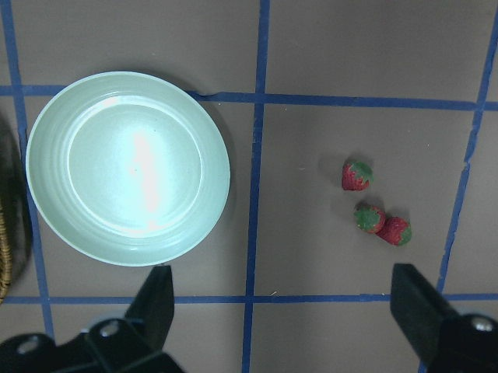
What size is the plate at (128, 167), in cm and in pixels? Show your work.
Actual size: about 19.5 cm
Opposite edges: (26, 168), (229, 168)
Size in the image = 229 - 26 = 203 px
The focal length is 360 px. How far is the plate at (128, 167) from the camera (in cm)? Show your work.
Depth = focal length * actual size / size in the image = 360 * 19.5 / 203 = 34.6 cm
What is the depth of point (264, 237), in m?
0.415
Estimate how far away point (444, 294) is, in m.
0.456
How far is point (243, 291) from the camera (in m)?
0.434
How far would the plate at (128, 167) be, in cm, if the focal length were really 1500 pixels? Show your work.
Depth = focal length * actual size / size in the image = 1500 * 19.5 / 203 = 144.1 cm
